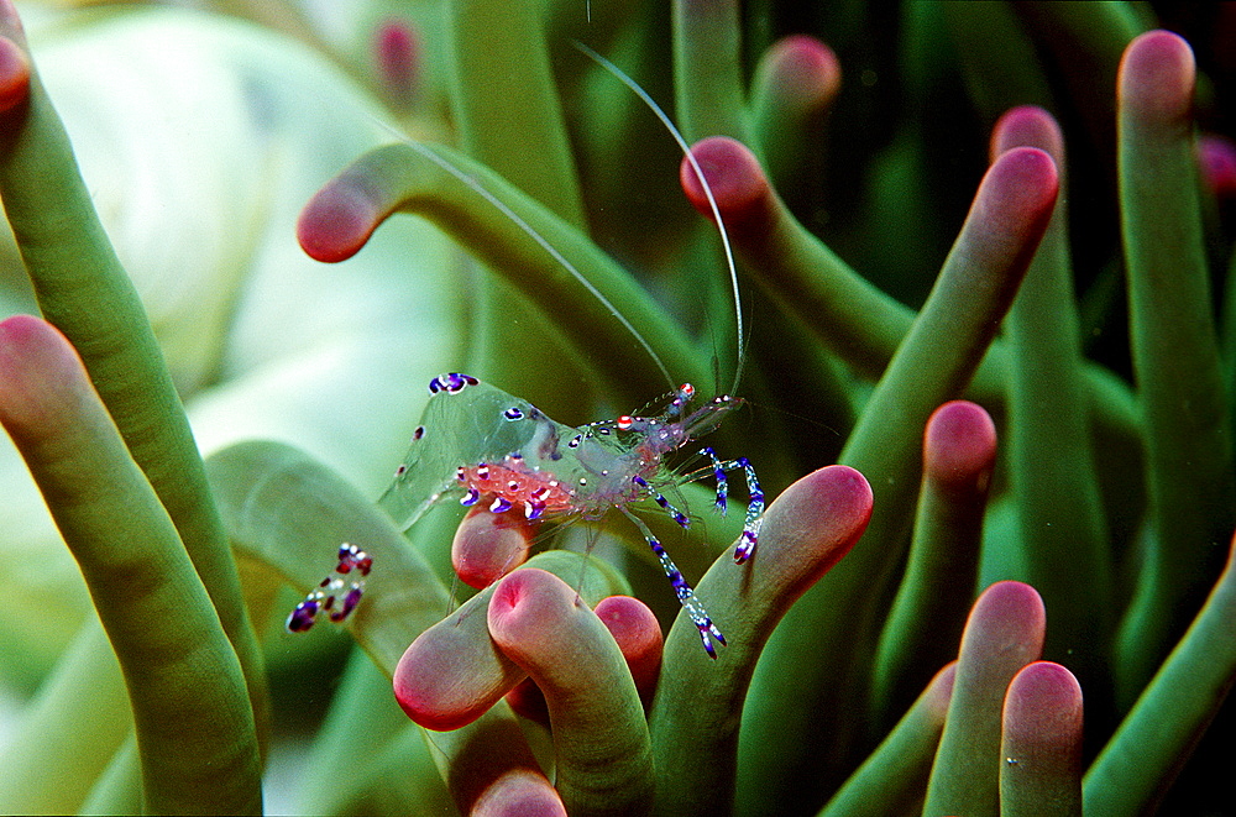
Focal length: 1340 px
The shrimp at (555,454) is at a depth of 0.06 m.
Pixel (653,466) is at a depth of 0.06 m.
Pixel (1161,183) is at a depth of 0.06 m.
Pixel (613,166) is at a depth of 0.07 m.
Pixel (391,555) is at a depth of 0.05 m.
